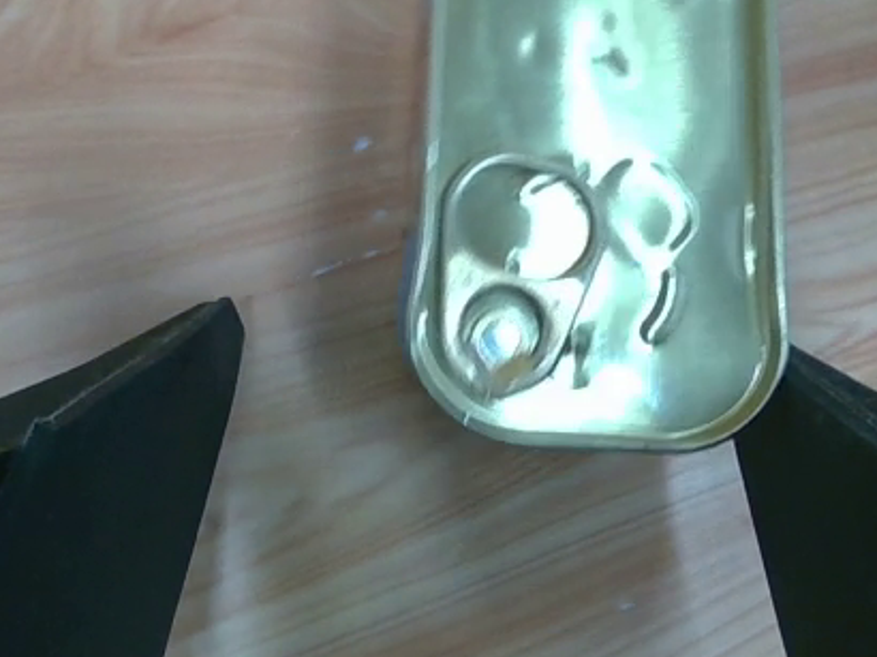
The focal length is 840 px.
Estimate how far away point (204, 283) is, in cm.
15.4
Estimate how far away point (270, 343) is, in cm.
15.5
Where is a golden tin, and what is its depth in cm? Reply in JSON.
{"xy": [595, 296], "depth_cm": 11.2}
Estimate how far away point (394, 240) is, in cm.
16.2
